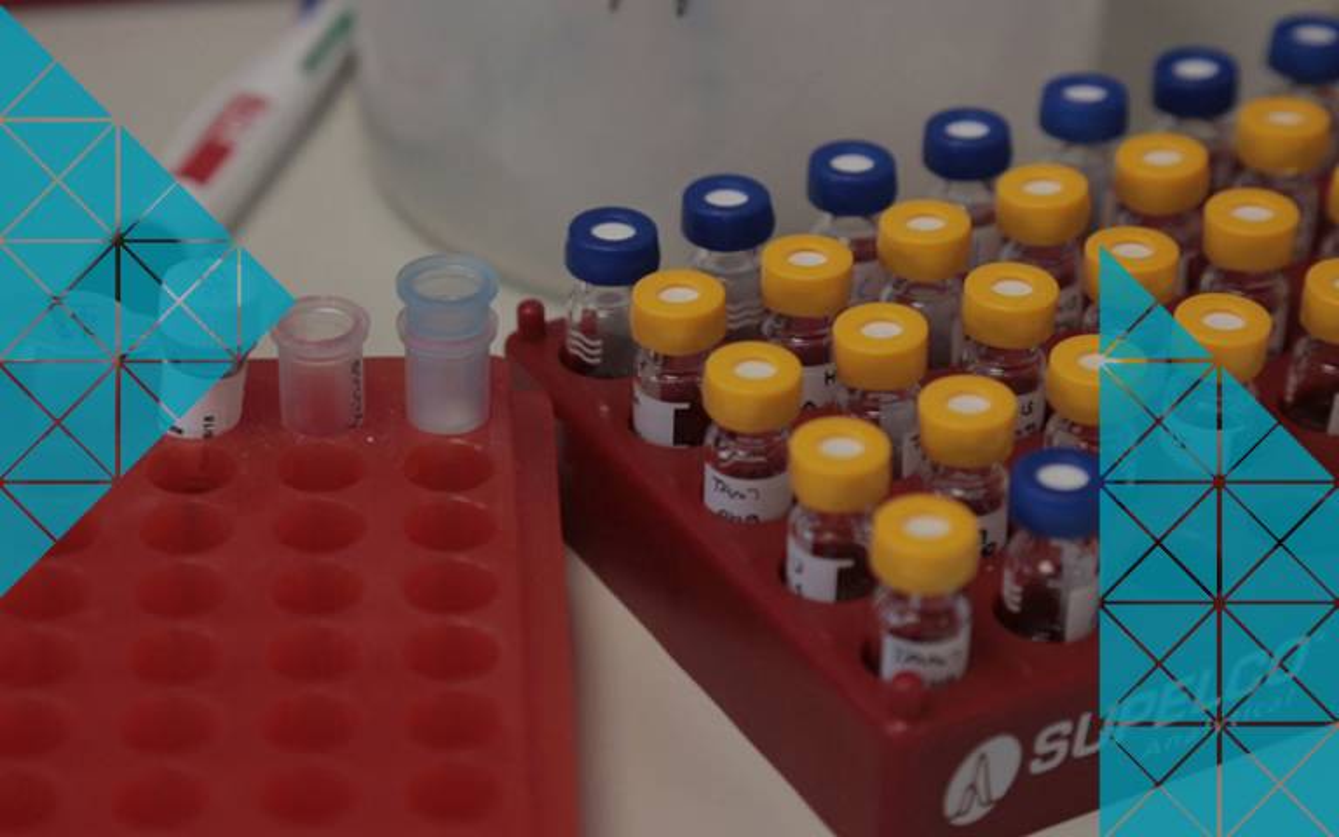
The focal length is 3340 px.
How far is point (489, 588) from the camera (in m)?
0.397
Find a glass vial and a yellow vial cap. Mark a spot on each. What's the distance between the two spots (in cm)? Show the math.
Glass vial: pixel (1052, 548), depth ~ 38.4 cm
Yellow vial cap: pixel (924, 544), depth ~ 36.2 cm
Difference in the image plane ~ 1.6 cm
Depth difference = 38.4 - 36.2 = 2.2 cm
Total distance = sqrt(difference in the image plane**2 + depth difference**2) = sqrt(1.6**2 + 2.2**2) = 2.7 cm
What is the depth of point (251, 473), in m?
0.410
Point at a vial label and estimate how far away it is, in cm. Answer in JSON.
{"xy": [926, 656], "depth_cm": 36.9}
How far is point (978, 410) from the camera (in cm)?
38.3
